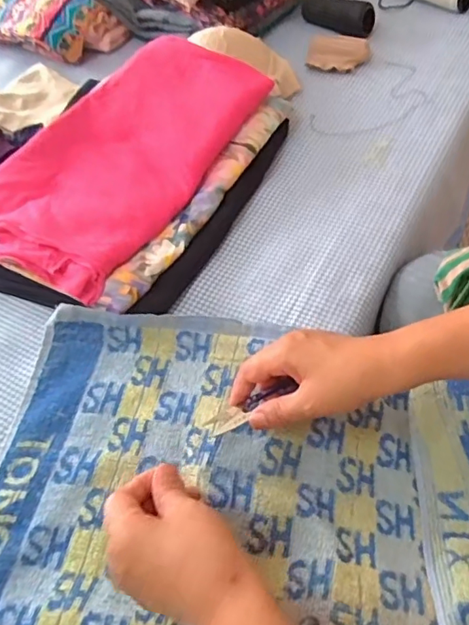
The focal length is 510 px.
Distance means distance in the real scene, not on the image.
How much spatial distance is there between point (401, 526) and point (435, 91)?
49.9 centimetres

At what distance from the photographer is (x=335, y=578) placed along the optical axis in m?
0.354

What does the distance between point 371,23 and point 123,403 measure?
1.863 feet

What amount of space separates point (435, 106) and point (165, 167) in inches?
12.95

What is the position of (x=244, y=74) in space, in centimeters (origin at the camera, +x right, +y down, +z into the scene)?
(1.6, -26.3, 55.8)

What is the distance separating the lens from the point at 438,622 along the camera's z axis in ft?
1.080

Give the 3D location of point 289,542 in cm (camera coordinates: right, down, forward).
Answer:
(4.5, 17.0, 38.2)

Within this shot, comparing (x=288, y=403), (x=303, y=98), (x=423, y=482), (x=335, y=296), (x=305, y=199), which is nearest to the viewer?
(x=288, y=403)

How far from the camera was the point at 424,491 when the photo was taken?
412mm

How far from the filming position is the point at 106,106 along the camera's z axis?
590 mm

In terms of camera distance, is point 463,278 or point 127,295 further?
point 127,295

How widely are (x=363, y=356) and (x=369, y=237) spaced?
0.644 feet

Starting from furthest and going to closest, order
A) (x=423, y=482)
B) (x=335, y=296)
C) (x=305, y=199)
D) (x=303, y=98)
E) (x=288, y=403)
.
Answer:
(x=303, y=98) > (x=305, y=199) > (x=335, y=296) > (x=423, y=482) > (x=288, y=403)

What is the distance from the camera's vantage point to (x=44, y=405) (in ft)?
1.560

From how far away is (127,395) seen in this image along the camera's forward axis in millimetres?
466

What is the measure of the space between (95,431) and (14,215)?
0.229 m

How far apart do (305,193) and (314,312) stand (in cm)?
14.9

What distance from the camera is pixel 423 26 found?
2.123 feet

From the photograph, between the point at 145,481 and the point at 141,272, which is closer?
the point at 145,481

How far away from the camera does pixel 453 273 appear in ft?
1.383

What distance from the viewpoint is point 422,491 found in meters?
0.413

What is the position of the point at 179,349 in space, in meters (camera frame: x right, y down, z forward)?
(-0.043, 0.032, 0.477)

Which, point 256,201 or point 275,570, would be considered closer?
point 275,570
